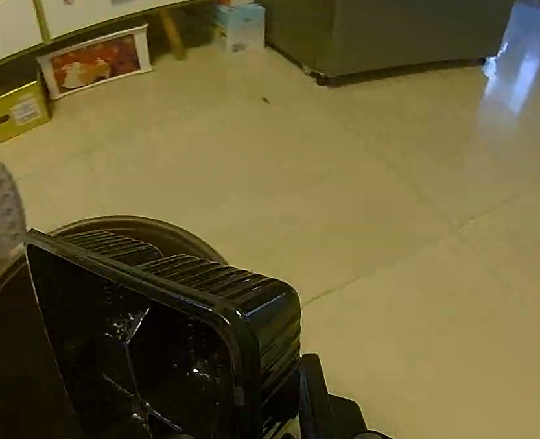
From the camera's point of view, is pixel (512, 163) or pixel (201, 233) farther away?

Farther: pixel (512, 163)

From the camera's point of view, is pixel (143, 96) or pixel (471, 47) farther away?

Farther: pixel (471, 47)

From the camera's point of view, is pixel (279, 6) or pixel (468, 172) farther away?

Farther: pixel (279, 6)

Quick one: depth of pixel (525, 357)? Round it.

It's about 0.54 meters away.

How far off is pixel (512, 163) from pixel (471, 47)? Round it.

Estimated: 0.56 meters.

